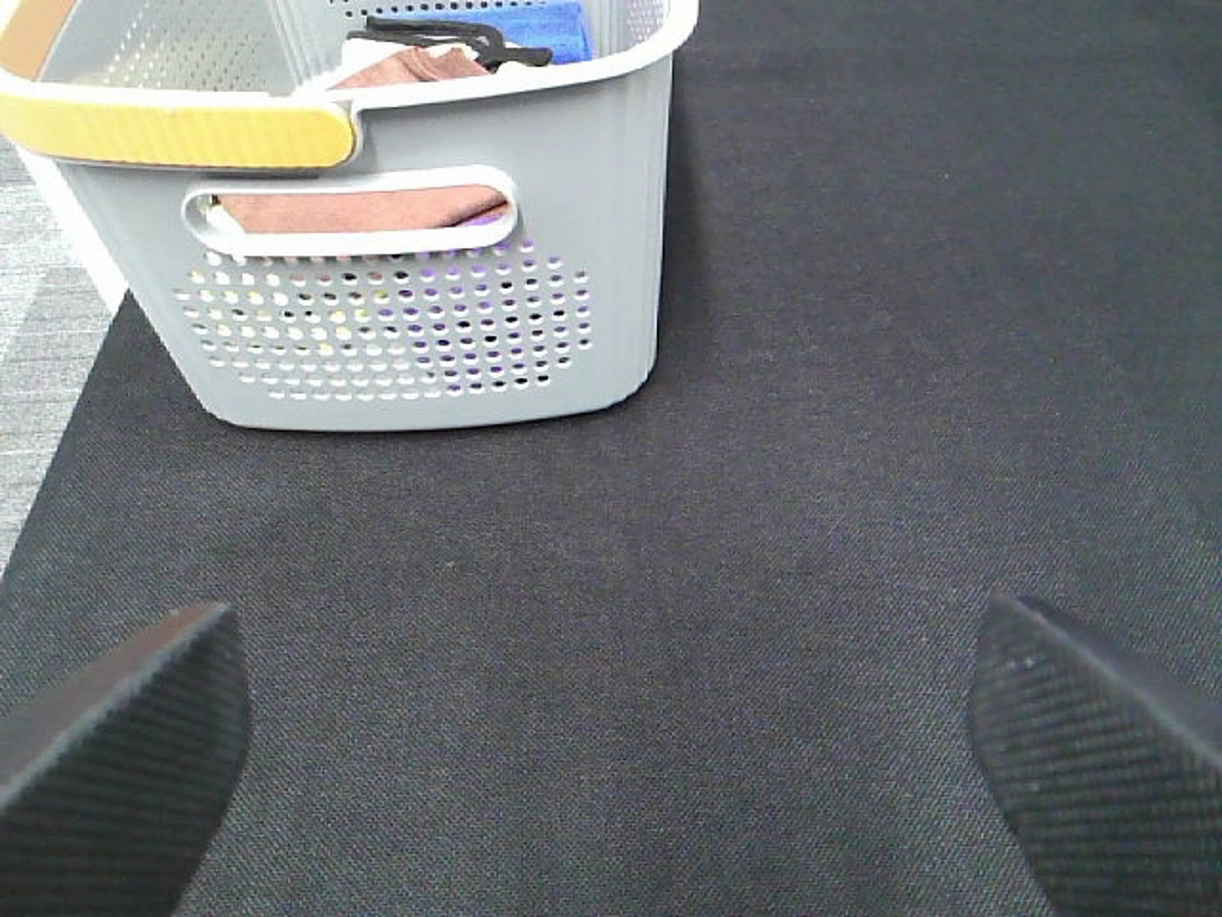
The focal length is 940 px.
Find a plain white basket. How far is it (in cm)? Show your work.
Position in the image: (524, 316)
Edges: (160, 337), (664, 182)
Apparent span = √((664 − 160)² + (337 − 182)²) = 527 px
True span ≈ 21.4 cm
Depth = focal length × true span / apparent span = 940 × 21.4 / 527 = 38.2 cm
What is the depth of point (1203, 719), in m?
0.084
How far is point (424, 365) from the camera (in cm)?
40.1
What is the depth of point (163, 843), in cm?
9.4
